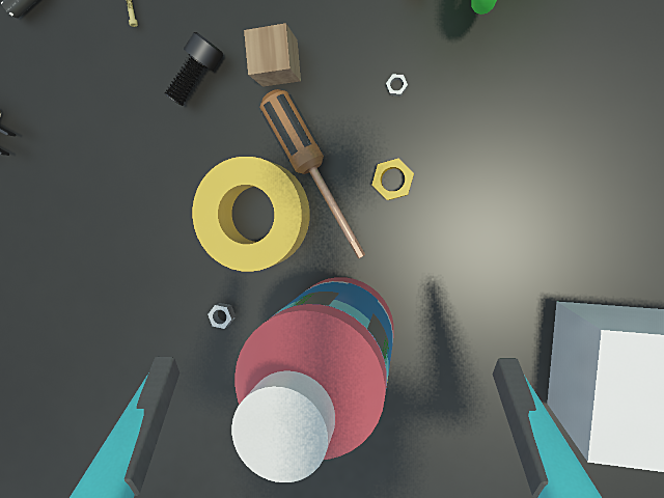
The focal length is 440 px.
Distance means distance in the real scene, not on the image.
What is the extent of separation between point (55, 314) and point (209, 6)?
0.21 metres

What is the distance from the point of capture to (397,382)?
24.8 centimetres

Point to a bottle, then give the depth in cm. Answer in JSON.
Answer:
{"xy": [312, 380], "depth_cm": 14.2}

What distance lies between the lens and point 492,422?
0.788 ft

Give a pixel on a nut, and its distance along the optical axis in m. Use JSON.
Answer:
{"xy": [386, 167], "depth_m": 0.228}

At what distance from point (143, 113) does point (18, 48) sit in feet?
0.31

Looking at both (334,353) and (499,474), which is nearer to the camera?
(334,353)

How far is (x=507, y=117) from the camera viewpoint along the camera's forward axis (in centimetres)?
22.5

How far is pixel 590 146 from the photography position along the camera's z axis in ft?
0.72

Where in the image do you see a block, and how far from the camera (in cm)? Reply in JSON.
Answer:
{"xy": [610, 382], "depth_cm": 17.6}

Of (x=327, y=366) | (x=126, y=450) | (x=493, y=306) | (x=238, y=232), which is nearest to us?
(x=126, y=450)

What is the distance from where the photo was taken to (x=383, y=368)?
0.17 metres

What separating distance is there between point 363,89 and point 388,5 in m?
0.04

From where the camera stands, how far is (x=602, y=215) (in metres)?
0.22

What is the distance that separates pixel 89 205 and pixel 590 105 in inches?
11.31

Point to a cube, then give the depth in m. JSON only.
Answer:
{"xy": [272, 55], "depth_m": 0.222}

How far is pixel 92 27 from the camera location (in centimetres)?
26.2

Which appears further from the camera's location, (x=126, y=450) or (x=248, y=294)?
(x=248, y=294)

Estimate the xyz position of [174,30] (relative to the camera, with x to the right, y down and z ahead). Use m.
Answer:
(-0.090, -0.126, 0.253)

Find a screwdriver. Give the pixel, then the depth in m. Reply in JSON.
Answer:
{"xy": [301, 149], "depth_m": 0.228}

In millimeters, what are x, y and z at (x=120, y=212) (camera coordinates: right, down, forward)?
(-129, -23, 269)

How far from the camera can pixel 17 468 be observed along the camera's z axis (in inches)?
11.83
